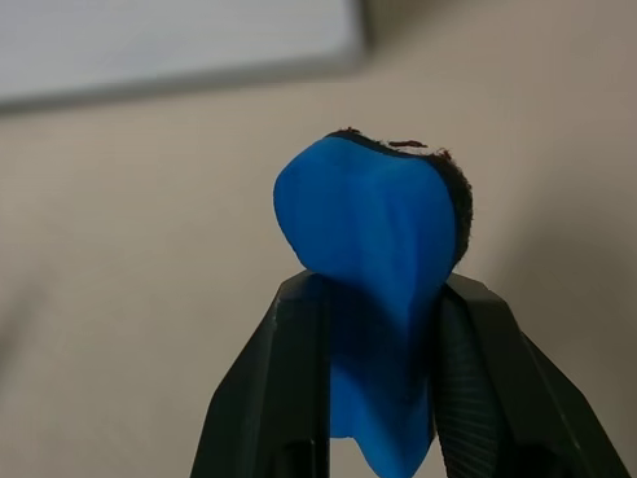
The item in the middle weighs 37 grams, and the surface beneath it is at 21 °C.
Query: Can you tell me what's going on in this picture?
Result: Two dark gripper fingers are pinching a bright blue piece with a dark, fuzzy-edged backing above a pale surface, with part of a whitish flat object blurred in the top left corner.
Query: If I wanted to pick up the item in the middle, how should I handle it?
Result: Hold it gently around its narrow middle so it doesn't get squashed or bent.
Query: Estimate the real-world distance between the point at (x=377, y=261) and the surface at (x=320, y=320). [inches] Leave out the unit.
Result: 0.5
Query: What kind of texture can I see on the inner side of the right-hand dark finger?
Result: Fine parallel ridges
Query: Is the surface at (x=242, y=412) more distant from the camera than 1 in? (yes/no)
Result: yes
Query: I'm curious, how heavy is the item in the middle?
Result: It weighs 37 grams.
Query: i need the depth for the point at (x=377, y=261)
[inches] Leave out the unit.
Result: 3.2
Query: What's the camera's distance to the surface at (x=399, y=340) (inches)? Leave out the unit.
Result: 3.3
